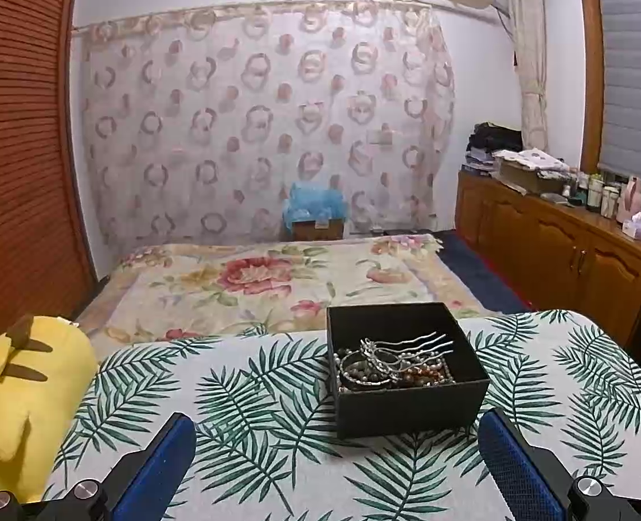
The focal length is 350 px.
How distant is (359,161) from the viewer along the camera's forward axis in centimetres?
213.5

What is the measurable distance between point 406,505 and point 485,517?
6.3 cm

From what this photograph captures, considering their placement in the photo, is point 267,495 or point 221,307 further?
point 221,307

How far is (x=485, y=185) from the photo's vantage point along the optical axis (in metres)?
1.969

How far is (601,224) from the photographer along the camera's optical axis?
47.06 inches

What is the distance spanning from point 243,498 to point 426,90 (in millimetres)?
2293

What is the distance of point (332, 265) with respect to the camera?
4.315ft

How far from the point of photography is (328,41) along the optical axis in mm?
1831

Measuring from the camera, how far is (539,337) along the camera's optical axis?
0.387m

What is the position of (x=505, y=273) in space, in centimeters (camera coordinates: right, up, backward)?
(104.0, -4.8, -180.5)

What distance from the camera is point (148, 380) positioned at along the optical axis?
1.110 feet

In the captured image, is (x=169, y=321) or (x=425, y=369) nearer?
(x=425, y=369)

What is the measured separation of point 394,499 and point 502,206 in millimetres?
1941

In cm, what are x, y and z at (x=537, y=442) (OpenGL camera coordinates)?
(19.7, -15.7, -24.3)

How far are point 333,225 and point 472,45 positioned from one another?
1.580 meters

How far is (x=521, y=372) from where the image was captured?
1.088ft

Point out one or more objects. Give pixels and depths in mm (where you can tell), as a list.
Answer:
- worktop (280, 498): 217 mm
- black box (407, 377): 316 mm
- yellow plush toy (14, 412)
- bed (269, 280): 1198 mm

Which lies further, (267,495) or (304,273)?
(304,273)
